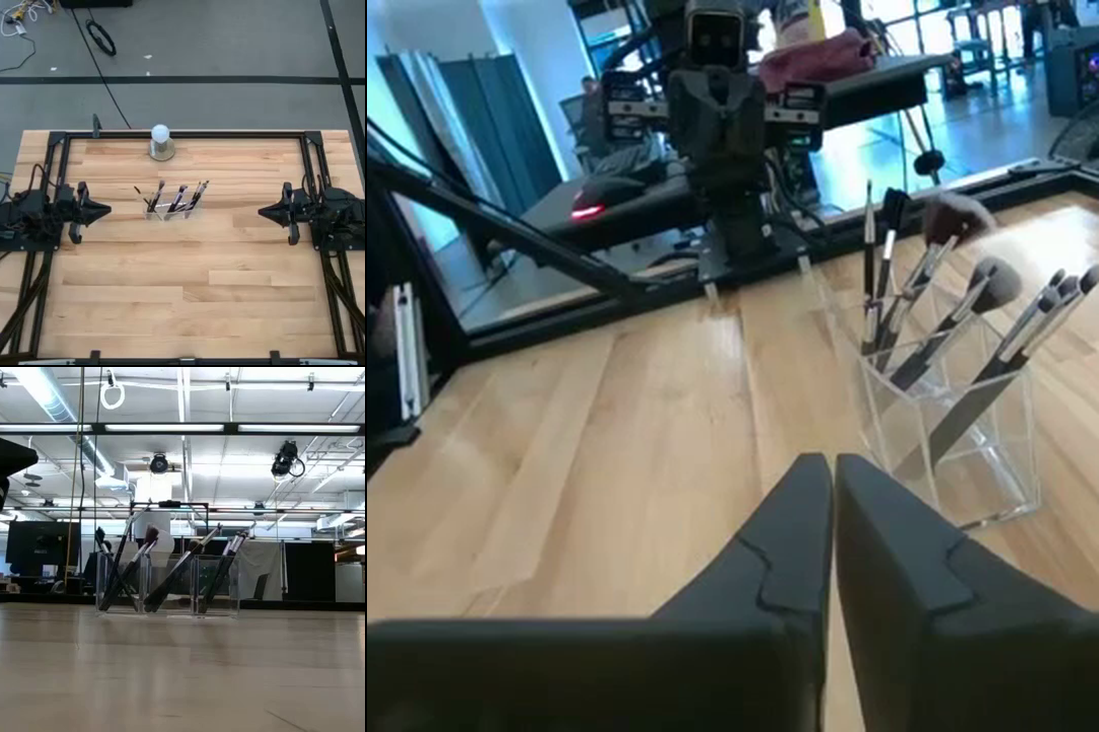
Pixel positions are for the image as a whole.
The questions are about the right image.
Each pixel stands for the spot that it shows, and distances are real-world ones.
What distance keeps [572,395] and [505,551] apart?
8.22 inches

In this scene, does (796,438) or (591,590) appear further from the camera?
(796,438)

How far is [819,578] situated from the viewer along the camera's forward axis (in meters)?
0.064

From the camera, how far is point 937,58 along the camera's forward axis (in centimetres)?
99.6

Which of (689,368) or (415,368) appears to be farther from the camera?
(415,368)

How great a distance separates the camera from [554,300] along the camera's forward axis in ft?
2.743

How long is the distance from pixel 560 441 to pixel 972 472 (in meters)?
0.319

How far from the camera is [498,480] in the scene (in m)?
0.501

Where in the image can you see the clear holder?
(979, 468)

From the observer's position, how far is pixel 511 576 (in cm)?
39.2

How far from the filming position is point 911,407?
1.007 ft

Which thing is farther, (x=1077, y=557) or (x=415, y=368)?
(x=415, y=368)

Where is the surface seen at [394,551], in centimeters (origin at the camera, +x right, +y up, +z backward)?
(-22.7, -12.6, -45.4)

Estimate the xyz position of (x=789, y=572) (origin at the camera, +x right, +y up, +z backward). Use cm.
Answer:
(0.6, -2.1, -6.5)

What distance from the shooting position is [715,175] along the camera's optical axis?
684 millimetres

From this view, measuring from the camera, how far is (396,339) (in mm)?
754

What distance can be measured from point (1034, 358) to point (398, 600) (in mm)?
428

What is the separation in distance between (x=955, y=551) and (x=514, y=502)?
43.7cm
